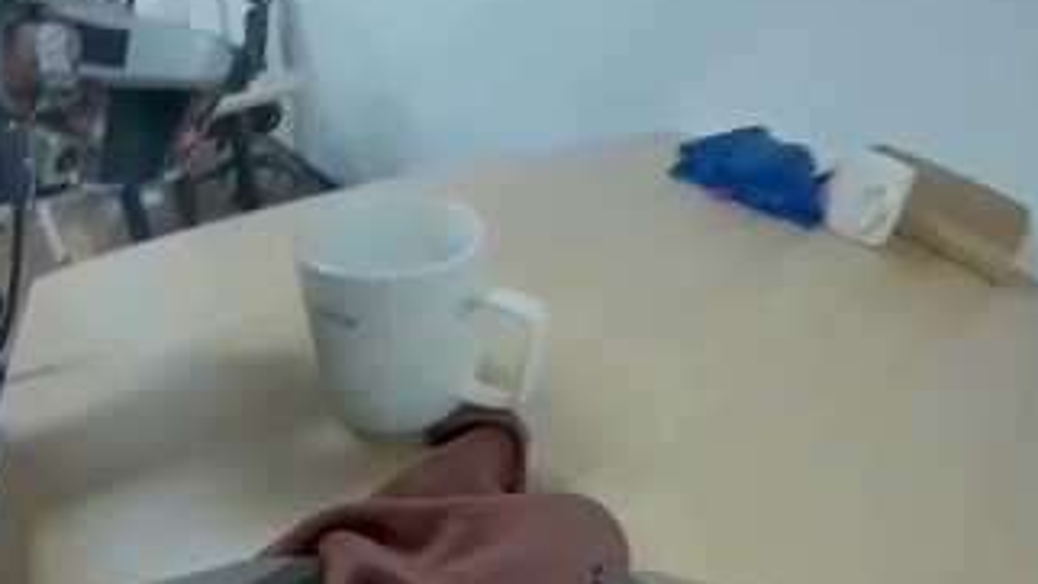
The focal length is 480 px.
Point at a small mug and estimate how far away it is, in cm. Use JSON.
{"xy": [394, 327], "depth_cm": 21.0}
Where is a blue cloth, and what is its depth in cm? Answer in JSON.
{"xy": [746, 172], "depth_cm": 52.4}
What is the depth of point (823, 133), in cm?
62.4
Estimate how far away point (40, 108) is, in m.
0.197
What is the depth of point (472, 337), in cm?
23.4
